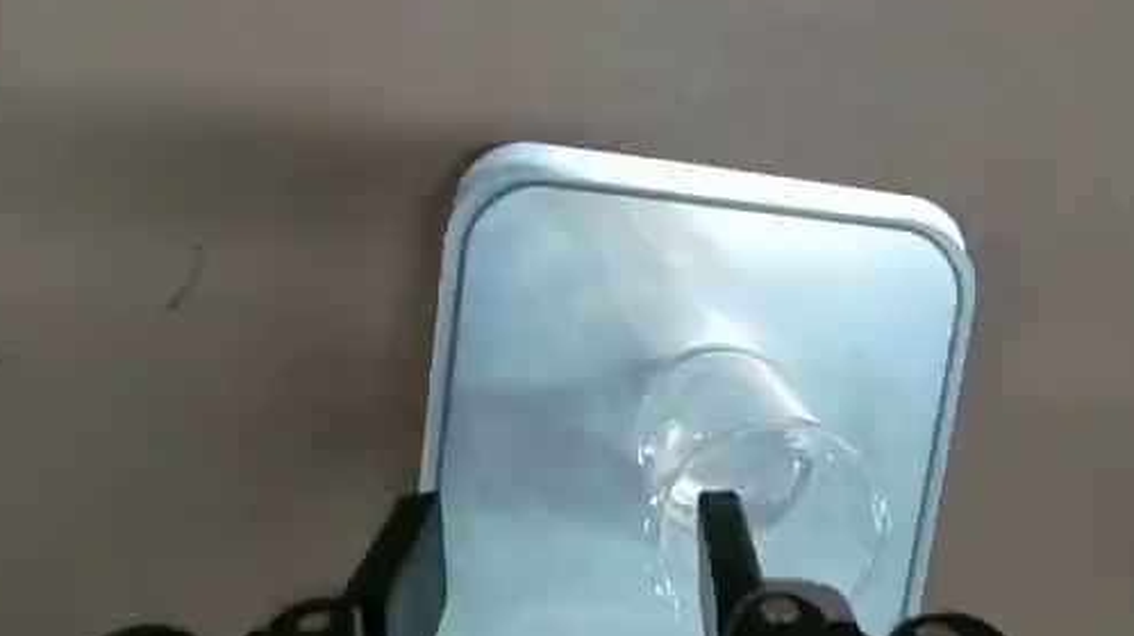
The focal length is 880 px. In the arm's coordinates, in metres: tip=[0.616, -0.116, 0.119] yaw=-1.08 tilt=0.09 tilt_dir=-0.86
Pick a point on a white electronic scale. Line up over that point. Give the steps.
White electronic scale: at (489, 416)
Spot straight below the gripper: (565, 397)
Gap right in the picture ≈ -0.019 m
Gap up in the picture ≈ -0.004 m
Picture right, in the arm's axes = (cos(yaw), sin(yaw)) = (cos(-1.08), sin(-1.08)) = (0.471, -0.882)
Picture up, in the arm's axes = (-sin(yaw), cos(yaw)) = (0.882, 0.471)
Move = gap right × picture right + gap up × picture up = -0.019 × (0.471, -0.882) + (-0.004) × (0.882, 0.471) = (-0.012, 0.015) m
New position = tip + move = (0.616, -0.116) + (-0.012, 0.015) = (0.604, -0.101) m
Distance to move = √((-0.012)² + 0.015²) = 0.019 m
Lined up to begin with (within 0.02 m)? 0.019 < 0.02, so yes
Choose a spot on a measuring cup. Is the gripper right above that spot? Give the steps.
Measuring cup: at (769, 464)
Spot straight below the gripper: (565, 397)
Gap right in the picture ≈ 0.048 m
Gap up in the picture ≈ -0.008 m
Picture right, in the arm's axes = (cos(yaw), sin(yaw)) = (cos(-1.08), sin(-1.08)) = (0.471, -0.882)
Picture up, in the arm's axes = (-sin(yaw), cos(yaw)) = (0.882, 0.471)
Move = gap right × picture right + gap up × picture up = 0.048 × (0.471, -0.882) + (-0.008) × (0.882, 0.471) = (0.016, -0.046) m
New position = tip + move = (0.616, -0.116) + (0.016, -0.046) = (0.632, -0.162) m
Distance to move = √(0.016² + (-0.046)²) = 0.049 m
Lined up (within 0.02 m)? 0.049 ≥ 0.02, so no
